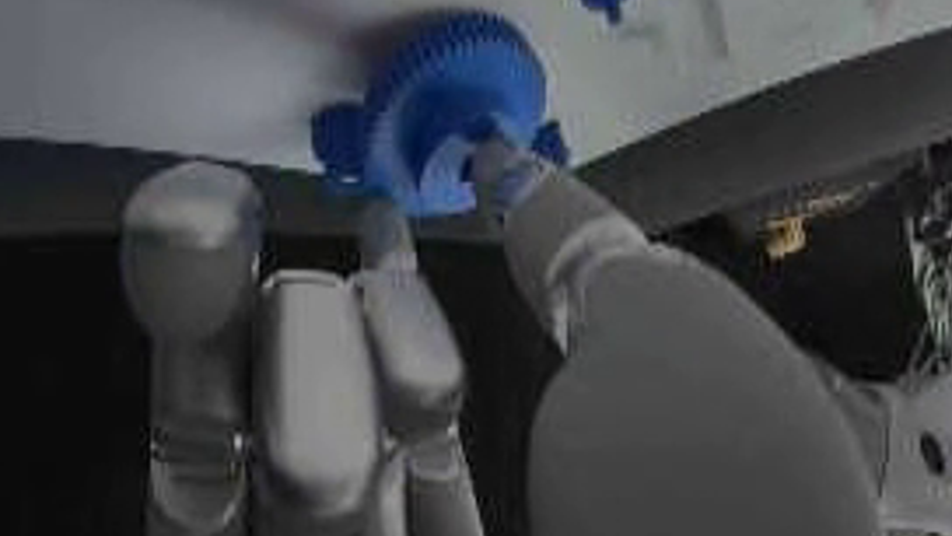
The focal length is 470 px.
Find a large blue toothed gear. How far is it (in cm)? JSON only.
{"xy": [467, 78], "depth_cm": 12.8}
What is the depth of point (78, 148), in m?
0.121
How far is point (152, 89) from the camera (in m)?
0.106
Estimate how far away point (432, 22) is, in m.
0.123
